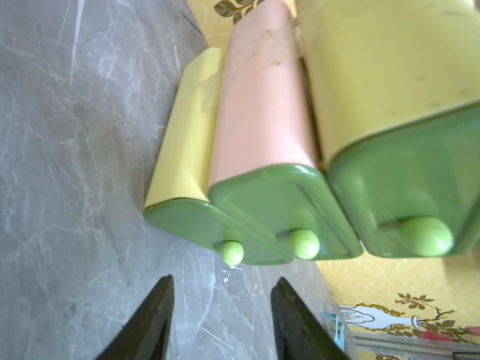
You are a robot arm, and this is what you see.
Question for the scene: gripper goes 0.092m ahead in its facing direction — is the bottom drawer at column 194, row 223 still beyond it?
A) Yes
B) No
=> B) No
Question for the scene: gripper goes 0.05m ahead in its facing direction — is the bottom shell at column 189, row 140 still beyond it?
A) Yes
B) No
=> A) Yes
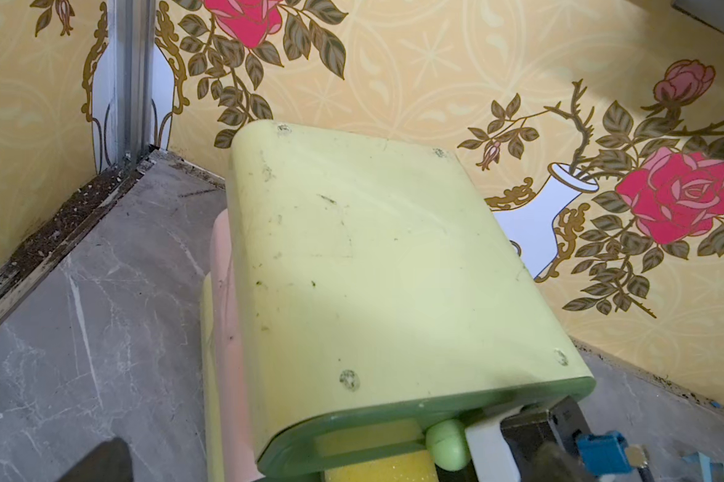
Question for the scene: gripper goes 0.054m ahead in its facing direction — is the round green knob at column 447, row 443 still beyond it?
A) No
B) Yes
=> B) Yes
